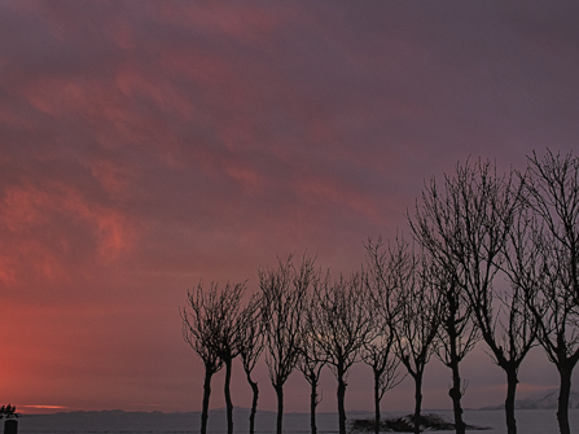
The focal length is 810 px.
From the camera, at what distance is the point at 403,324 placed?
37.6 metres

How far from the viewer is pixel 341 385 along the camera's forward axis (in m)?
40.1

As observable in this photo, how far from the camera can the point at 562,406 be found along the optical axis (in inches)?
1108

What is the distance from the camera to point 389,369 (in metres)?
39.3

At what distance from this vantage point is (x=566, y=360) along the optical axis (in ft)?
93.8

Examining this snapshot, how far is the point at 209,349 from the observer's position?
4642cm
